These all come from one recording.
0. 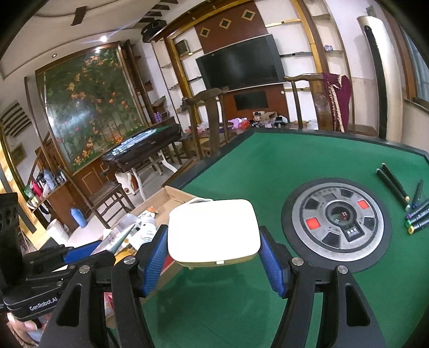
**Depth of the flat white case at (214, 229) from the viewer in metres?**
0.106

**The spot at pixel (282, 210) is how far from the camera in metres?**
0.290

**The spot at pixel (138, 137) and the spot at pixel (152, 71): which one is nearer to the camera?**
spot at pixel (138, 137)

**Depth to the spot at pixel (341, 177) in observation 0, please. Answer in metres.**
0.298

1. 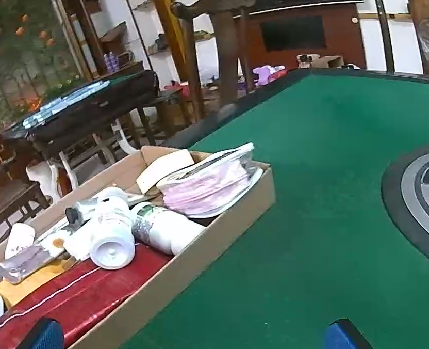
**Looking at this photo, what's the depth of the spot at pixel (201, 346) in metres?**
0.174

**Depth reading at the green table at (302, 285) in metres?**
0.199

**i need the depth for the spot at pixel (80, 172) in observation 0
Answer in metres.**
2.130

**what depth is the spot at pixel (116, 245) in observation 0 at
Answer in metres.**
0.143

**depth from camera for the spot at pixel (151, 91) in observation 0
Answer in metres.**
3.002

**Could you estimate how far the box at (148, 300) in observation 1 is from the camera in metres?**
0.190

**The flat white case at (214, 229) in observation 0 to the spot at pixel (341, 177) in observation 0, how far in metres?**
0.359

